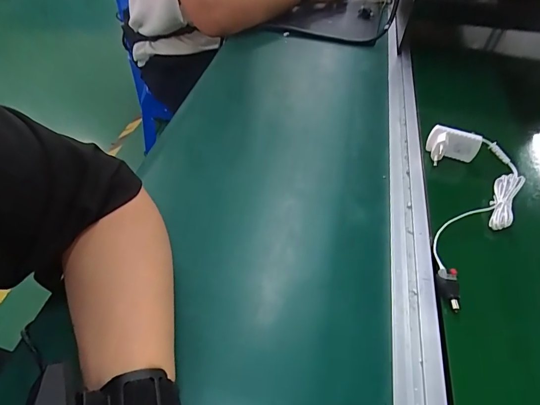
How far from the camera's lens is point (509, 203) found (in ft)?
1.409

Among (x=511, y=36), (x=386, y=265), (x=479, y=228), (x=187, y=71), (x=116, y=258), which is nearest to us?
(x=116, y=258)

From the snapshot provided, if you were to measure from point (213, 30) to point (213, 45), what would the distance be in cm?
20.8

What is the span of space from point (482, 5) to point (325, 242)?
0.604 m

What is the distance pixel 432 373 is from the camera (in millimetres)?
307

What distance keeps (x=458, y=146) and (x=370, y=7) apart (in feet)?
1.532

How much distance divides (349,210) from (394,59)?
0.410m

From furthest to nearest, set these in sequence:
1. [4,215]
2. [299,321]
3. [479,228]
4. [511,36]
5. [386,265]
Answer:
[511,36] → [479,228] → [386,265] → [299,321] → [4,215]

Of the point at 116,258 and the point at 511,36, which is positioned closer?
the point at 116,258

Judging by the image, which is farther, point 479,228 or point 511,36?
point 511,36

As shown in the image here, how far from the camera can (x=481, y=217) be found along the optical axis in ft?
1.408

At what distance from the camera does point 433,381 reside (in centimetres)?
30.1

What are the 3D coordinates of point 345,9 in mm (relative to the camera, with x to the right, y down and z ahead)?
(166, -423, 838)

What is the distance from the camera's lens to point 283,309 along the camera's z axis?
33.9 cm

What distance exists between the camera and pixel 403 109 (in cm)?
60.3

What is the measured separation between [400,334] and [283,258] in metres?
0.126

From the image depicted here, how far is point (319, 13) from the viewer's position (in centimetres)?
82.6

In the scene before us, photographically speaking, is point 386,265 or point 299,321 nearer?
point 299,321

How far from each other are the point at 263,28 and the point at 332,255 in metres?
0.560

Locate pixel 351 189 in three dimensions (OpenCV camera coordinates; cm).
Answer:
(9.5, -1.5, 44.6)

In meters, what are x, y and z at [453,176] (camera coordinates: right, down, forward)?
(0.251, -0.036, 0.525)

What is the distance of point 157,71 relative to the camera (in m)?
1.058

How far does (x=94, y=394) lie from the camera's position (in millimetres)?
235
